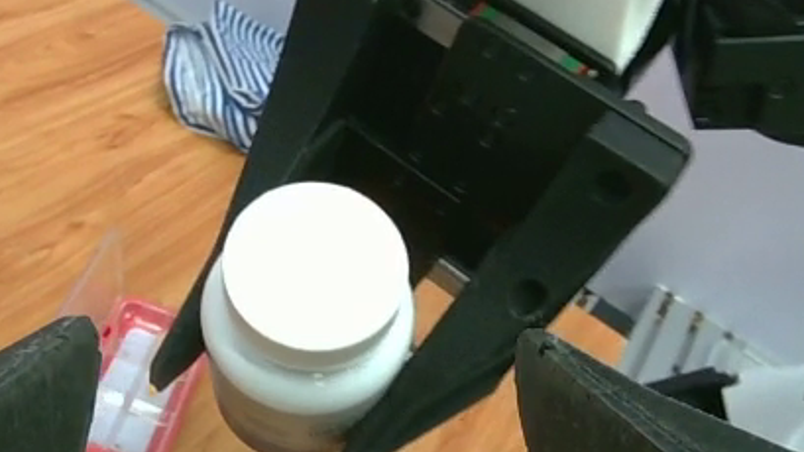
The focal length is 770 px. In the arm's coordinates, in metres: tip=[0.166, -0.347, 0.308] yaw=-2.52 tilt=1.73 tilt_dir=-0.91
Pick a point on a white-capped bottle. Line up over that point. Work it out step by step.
White-capped bottle: pixel (305, 309)
Spot straight below the gripper: (296, 348)
Offset right in the picture ≈ 0.001 m
Offset up in the picture ≈ 0.008 m
Picture right, in the arm's axes = (cos(yaw), sin(yaw)) = (cos(-2.52), sin(-2.52)) = (-0.813, -0.582)
Picture up, in the arm's axes = (-sin(yaw), cos(yaw)) = (0.582, -0.813)
Move = offset right × picture right + offset up × picture up = 0.001 × (-0.813, -0.582) + 0.008 × (0.582, -0.813) = (0.004, -0.007) m
New position = tip + move = (0.166, -0.347) + (0.004, -0.007) = (0.170, -0.354) m
Distance to move = √(0.004² + (-0.007)²) = 0.008 m
Lined up already (within 0.02 m)? 0.008 < 0.02, so yes
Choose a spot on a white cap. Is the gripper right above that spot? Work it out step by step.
White cap: pixel (315, 258)
Spot straight below the gripper: (296, 348)
Offset right in the picture ≈ 0.001 m
Offset up in the picture ≈ 0.019 m
Picture right, in the arm's axes = (cos(yaw), sin(yaw)) = (cos(-2.52), sin(-2.52)) = (-0.813, -0.582)
Picture up, in the arm's axes = (-sin(yaw), cos(yaw)) = (0.582, -0.813)
Move = offset right × picture right + offset up × picture up = 0.001 × (-0.813, -0.582) + 0.019 × (0.582, -0.813) = (0.010, -0.016) m
New position = tip + move = (0.166, -0.347) + (0.010, -0.016) = (0.176, -0.363) m
Distance to move = √(0.010² + (-0.016)²) = 0.019 m
Lined up (within 0.02 m)? 0.019 < 0.02, so yes
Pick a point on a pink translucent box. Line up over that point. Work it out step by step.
Pink translucent box: pixel (136, 425)
Spot straight below the gripper: (296, 348)
Offset right in the picture ≈ -0.023 m
Offset up in the picture ≈ 0.169 m (measured in the arm's xy plane; from this camera angle, the point appears below the landing spot)
Picture right, in the arm's axes = (cos(yaw), sin(yaw)) = (cos(-2.52), sin(-2.52)) = (-0.813, -0.582)
Picture up, in the arm's axes = (-sin(yaw), cos(yaw)) = (0.582, -0.813)
Move = offset right × picture right + offset up × picture up = -0.023 × (-0.813, -0.582) + 0.169 × (0.582, -0.813) = (0.117, -0.124) m
New position = tip + move = (0.166, -0.347) + (0.117, -0.124) = (0.283, -0.471) m
Distance to move = √(0.117² + (-0.124)²) = 0.170 m
Lined up already (within 0.02 m)? 0.170 ≥ 0.02, so no
